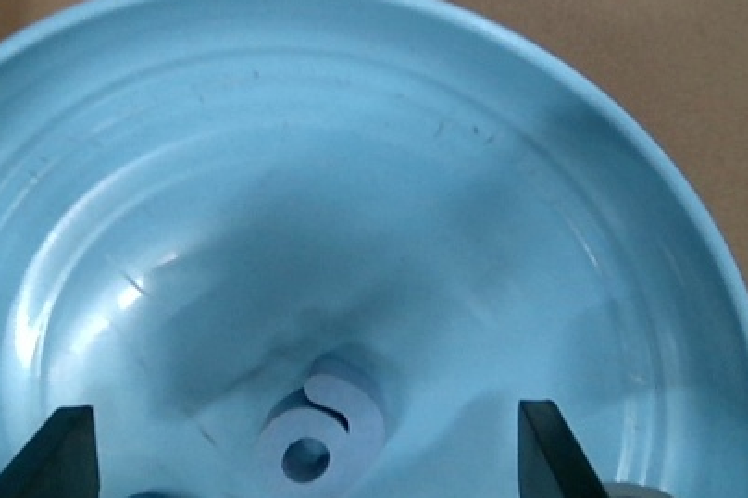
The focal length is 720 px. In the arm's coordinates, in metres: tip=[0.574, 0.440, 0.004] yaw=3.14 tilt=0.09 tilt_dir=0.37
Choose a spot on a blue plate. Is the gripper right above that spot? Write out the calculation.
Blue plate: at (208, 184)
Going straight down, the gripper lands at: (306, 415)
Offset right in the picture ~ -0.021 m
Offset up in the picture ~ 0.054 m
Picture right, in the arm's axes = (cos(yaw), sin(yaw)) = (cos(3.14), sin(3.14)) = (-1.000, 0.002)
Picture up, in the arm's axes = (-sin(yaw), cos(yaw)) = (-0.002, -1.000)
Move = offset right * picture right + offset up * picture up = -0.021 * (-1.000, 0.002) + 0.054 * (-0.002, -1.000) = (0.021, -0.054) m
New position = tip + move = (0.574, 0.440) + (0.021, -0.054) = (0.595, 0.386) m
Length of the move = sqrt(0.021**2 + (-0.054)**2) = 0.058 m
Lined up (within 0.02 m)? 0.058 >= 0.02, so no
